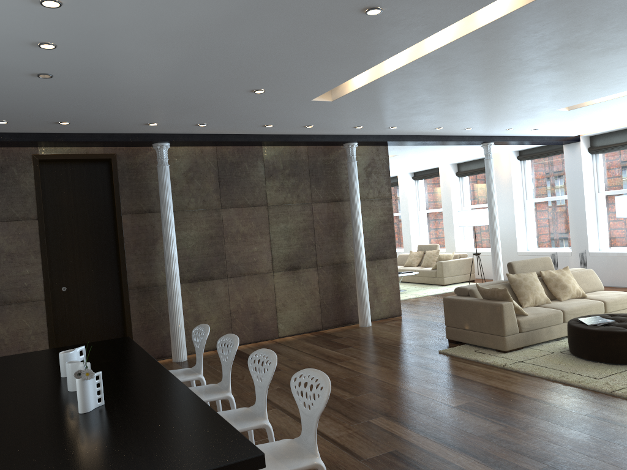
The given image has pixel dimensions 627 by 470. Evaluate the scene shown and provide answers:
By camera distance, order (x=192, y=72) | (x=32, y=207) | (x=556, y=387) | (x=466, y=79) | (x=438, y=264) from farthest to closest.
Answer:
(x=438, y=264) > (x=32, y=207) > (x=466, y=79) > (x=556, y=387) > (x=192, y=72)

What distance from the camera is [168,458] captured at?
2.20 meters

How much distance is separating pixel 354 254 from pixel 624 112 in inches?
186

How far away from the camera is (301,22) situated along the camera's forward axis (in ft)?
11.9

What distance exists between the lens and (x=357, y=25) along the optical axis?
3778 millimetres

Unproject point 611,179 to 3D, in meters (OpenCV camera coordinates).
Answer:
(5.88, -1.09, 10.72)

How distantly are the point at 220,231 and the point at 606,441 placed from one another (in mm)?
5478

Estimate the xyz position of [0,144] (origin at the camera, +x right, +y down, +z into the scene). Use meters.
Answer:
(-3.66, -1.06, 6.36)

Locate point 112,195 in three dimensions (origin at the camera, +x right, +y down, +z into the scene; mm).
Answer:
(-2692, -530, 7290)

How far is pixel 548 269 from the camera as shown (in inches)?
295

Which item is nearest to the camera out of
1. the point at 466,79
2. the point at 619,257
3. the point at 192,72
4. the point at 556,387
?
the point at 192,72

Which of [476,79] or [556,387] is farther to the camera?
[476,79]

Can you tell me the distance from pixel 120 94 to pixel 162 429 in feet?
11.5

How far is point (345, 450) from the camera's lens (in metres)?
3.92

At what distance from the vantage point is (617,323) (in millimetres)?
5656

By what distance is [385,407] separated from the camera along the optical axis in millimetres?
4750

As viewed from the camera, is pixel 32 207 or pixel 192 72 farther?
pixel 32 207

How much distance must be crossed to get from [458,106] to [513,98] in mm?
650

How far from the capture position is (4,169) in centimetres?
656

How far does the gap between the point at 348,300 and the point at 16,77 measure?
5798mm

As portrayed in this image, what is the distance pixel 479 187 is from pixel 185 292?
8951 millimetres

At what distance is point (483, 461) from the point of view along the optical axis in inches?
140

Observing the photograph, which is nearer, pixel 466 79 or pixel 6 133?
pixel 466 79
